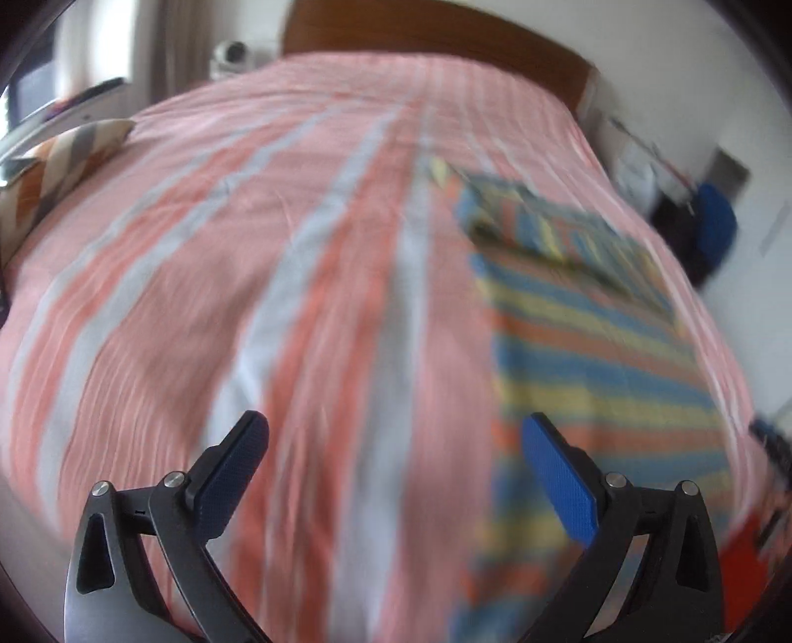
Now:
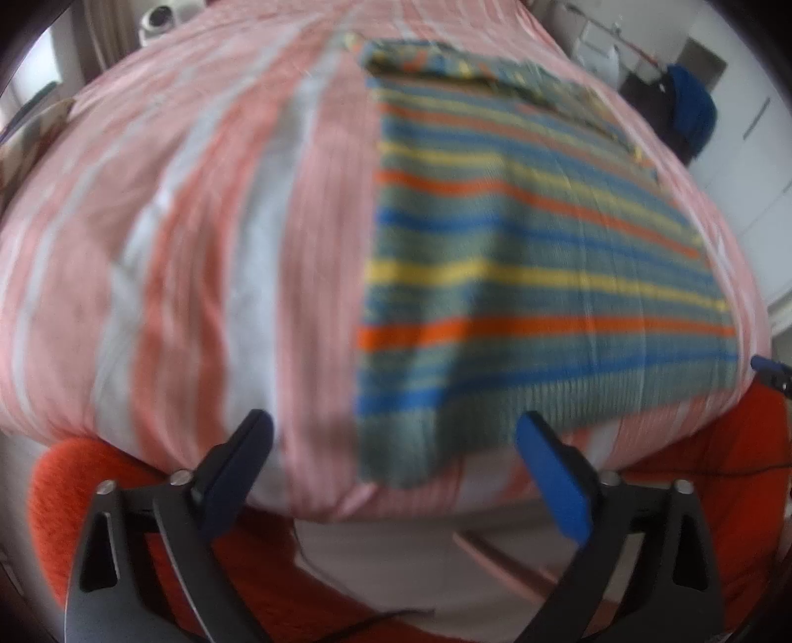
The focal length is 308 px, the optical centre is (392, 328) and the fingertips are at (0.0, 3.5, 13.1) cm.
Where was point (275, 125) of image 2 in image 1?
[382, 312]
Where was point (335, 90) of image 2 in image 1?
[439, 265]
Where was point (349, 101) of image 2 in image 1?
[456, 290]
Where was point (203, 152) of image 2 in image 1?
[295, 322]
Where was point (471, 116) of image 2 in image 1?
[564, 327]
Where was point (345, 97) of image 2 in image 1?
[451, 281]
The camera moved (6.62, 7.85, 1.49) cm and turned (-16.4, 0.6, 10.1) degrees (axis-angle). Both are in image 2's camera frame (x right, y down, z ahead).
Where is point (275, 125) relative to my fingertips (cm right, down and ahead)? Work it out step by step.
In image 1: (382, 312)
Lens distortion: too large to triangulate
Depth by eye: about 17.0 cm
Right of the camera: about -8.2 cm
Down from the camera: about -14.3 cm
From the fingertips = (right, down, depth) - fingertips = (-8.2, -14.3, 17.0) - (0.0, 3.5, 13.1) = (-8.2, -17.8, 3.9) cm
Would the fingertips close on that exact spot? no
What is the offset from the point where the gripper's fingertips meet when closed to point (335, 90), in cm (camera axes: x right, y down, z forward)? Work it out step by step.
In image 1: (439, 265)
Lens distortion: too large to triangulate
Depth by eye: about 19.3 cm
Right of the camera: about -4.7 cm
Down from the camera: about -19.5 cm
From the fingertips = (right, down, depth) - fingertips = (-4.7, -19.5, 19.3) - (0.0, 3.5, 13.1) = (-4.7, -23.0, 6.2) cm
Would the fingertips close on that exact spot? no
